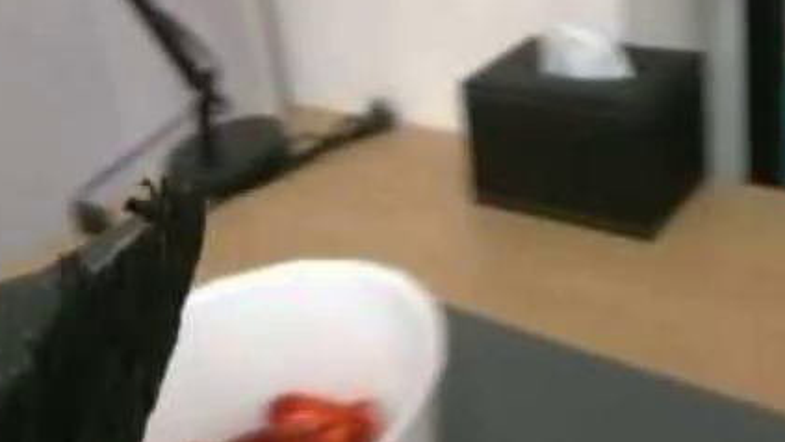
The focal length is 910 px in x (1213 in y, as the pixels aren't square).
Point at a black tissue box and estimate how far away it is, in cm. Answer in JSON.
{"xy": [591, 153], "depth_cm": 80.3}
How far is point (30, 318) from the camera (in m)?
0.09
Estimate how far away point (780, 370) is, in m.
0.63
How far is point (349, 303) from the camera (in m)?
0.61
